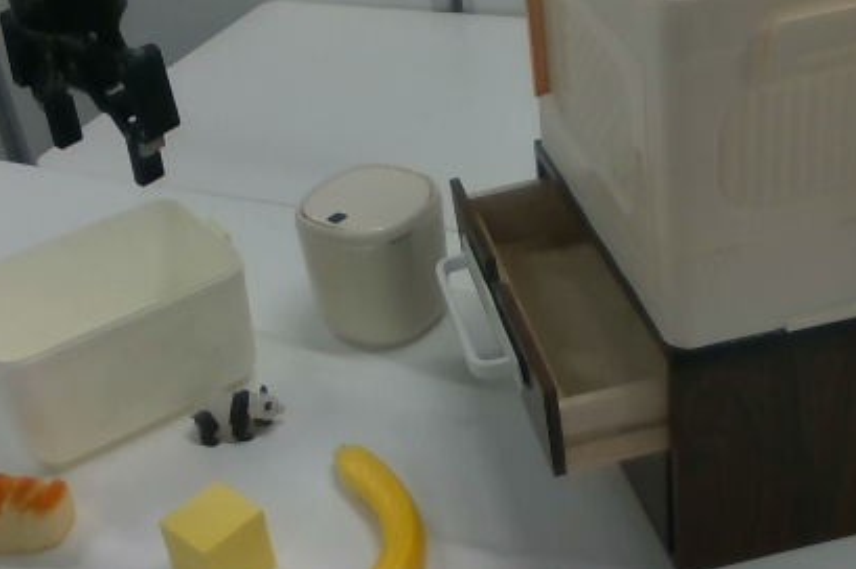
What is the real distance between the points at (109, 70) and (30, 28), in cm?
5.6
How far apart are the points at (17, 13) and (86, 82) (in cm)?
6.1
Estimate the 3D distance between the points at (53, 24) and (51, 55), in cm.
4.7
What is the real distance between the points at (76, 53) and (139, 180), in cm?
9.5
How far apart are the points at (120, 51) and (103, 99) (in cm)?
3.6
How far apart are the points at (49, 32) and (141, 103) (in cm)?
7.3
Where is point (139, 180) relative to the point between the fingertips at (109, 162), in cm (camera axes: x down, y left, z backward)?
1.7, -2.9, 3.5
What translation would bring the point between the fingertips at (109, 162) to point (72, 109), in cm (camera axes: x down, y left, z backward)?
-4.0, 3.1, -1.3
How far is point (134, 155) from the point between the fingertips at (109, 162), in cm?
5.6
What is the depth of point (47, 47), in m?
0.871
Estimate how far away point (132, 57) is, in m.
0.818
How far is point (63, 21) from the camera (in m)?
0.813
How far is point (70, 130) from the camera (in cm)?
93.5
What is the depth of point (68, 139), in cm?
93.6
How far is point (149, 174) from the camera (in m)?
0.877
